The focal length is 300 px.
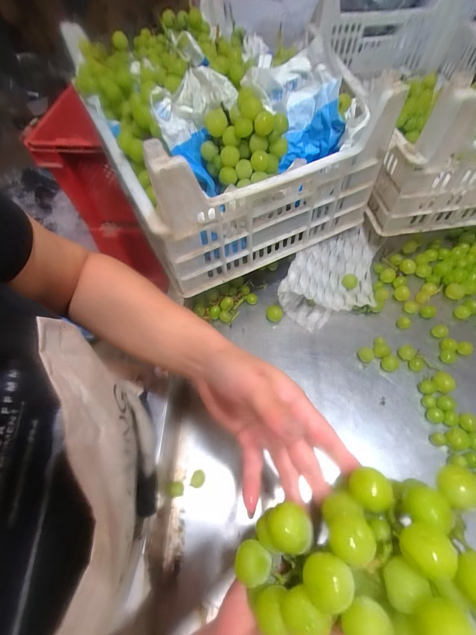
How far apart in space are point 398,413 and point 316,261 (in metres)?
0.283

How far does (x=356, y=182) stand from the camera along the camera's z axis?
493 millimetres

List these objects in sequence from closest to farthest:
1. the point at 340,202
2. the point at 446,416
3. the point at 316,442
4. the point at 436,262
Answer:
the point at 316,442 < the point at 446,416 < the point at 340,202 < the point at 436,262

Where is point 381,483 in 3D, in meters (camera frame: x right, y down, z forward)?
(0.093, 0.108, 0.200)

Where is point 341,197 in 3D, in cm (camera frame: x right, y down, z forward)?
(17.4, -20.2, 51.0)

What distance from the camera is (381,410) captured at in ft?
1.539

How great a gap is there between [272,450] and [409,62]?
106.6 centimetres

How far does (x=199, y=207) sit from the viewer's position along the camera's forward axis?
397 mm

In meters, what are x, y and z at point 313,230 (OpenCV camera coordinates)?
(0.135, -0.157, 0.543)

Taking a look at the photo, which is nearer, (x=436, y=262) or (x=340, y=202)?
(x=340, y=202)

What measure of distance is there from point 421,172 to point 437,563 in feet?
1.579

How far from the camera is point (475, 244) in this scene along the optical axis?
2.016ft

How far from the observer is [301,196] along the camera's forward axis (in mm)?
467

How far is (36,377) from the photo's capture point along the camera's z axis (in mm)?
182

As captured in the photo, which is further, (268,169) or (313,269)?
(313,269)

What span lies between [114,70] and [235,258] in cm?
42.8

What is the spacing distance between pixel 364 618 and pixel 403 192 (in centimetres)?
51.7

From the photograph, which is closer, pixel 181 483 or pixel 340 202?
pixel 181 483

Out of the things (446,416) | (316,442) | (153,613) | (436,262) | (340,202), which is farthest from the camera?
(436,262)

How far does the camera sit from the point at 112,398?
0.764 feet

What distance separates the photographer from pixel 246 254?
506 millimetres

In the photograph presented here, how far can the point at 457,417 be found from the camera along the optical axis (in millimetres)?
446

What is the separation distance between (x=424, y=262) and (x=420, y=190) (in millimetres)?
175
